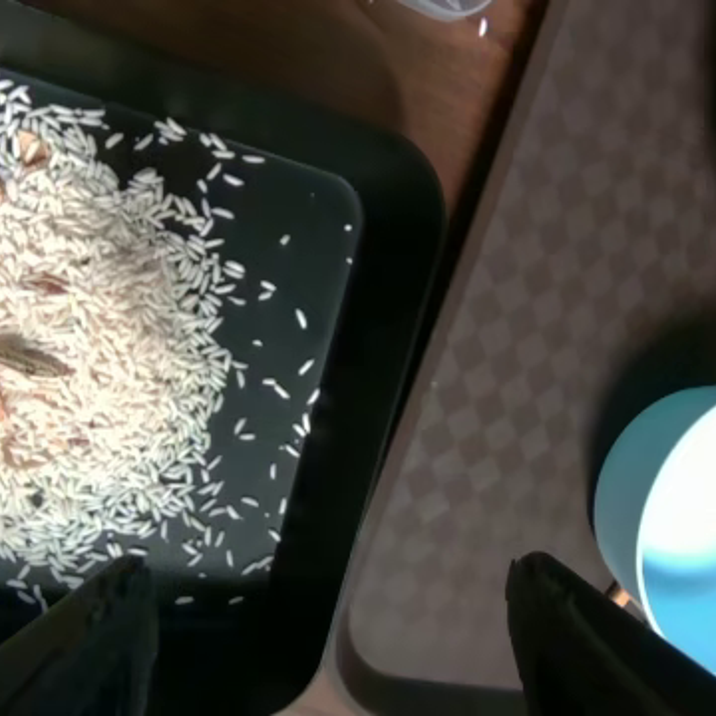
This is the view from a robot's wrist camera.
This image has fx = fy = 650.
end effector approach distance the black tray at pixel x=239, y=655 ... 3.5 inches
tool-frame planar gripper move to the black tray ... Left: 1.2 inches, down: 4.8 inches
